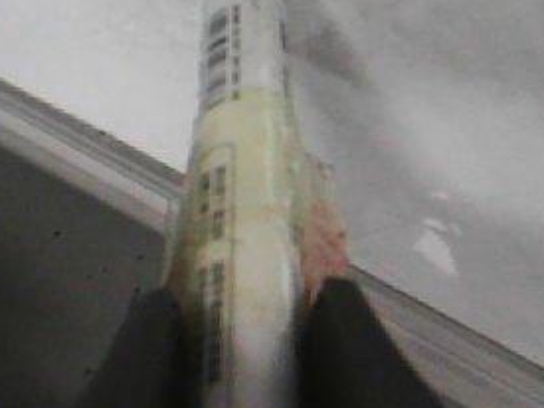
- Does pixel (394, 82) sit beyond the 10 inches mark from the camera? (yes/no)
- no
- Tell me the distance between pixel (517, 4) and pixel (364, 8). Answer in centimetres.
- about 2.9 centimetres
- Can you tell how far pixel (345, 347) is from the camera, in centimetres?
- about 9.8 centimetres
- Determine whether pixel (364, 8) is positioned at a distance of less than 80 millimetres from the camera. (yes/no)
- no
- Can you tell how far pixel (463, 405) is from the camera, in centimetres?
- about 22.3 centimetres
